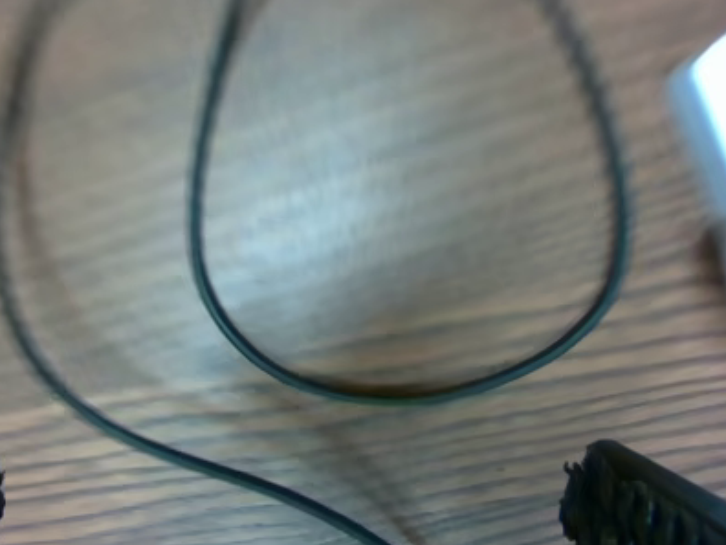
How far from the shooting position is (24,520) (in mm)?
219

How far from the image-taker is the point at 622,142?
22.6 centimetres

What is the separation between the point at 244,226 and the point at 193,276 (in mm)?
27

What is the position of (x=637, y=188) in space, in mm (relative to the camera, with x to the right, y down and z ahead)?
(98, -31, 226)

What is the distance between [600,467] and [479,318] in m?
0.129

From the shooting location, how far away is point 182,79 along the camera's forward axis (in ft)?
0.721

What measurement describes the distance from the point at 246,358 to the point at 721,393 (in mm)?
171

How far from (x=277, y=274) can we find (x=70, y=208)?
8.5 centimetres

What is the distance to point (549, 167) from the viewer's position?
0.225m

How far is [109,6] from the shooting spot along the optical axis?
0.218 metres

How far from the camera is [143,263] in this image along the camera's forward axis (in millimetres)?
220

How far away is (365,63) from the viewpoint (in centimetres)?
22.3

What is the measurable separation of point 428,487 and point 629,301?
99 millimetres

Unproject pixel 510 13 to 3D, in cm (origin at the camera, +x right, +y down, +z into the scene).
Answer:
(5.4, -9.6, 22.5)

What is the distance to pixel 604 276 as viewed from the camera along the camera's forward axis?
0.226 m

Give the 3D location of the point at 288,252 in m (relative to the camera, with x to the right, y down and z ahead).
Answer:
(-0.028, -0.008, 0.222)

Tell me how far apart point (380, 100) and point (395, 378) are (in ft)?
0.340

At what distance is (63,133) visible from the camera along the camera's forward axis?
0.716 ft
